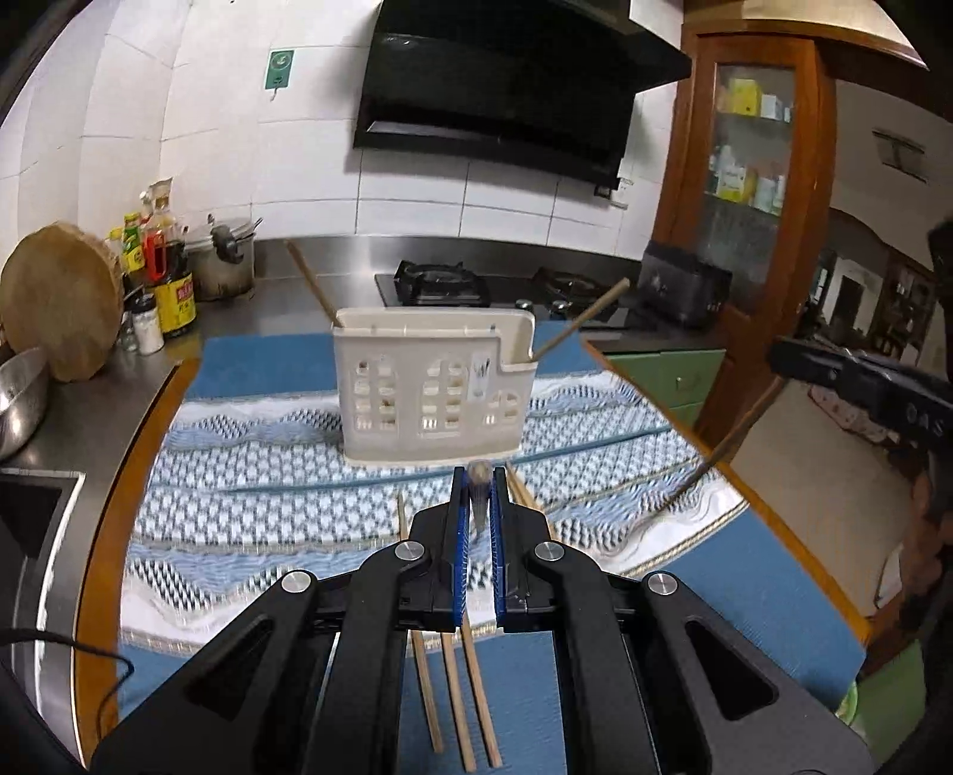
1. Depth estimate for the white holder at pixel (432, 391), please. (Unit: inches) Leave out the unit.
13
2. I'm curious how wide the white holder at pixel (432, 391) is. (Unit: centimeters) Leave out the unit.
19
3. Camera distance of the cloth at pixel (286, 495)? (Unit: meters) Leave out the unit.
0.30
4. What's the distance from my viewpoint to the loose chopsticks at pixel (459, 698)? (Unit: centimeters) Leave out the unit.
18
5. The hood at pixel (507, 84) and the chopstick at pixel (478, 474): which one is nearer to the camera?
chopstick
